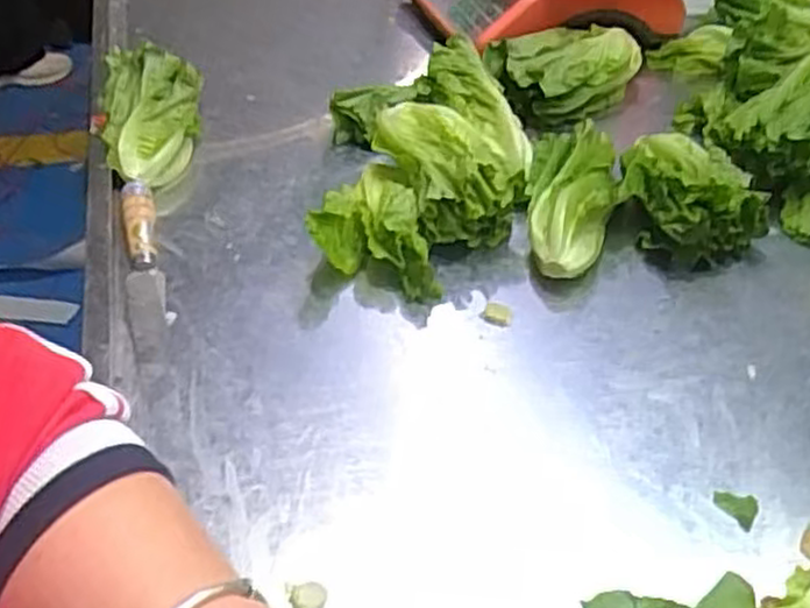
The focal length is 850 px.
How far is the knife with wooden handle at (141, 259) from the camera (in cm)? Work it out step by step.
Edge pixels: (137, 180), (150, 361)
Physical span ≈ 14.4 cm
Span in pixels = √((150 − 137)² + (361 − 180)²) = 181 px
Depth = focal length × physical span ÷ span in pixels = 850 × 14.4 ÷ 181 = 67.6 cm
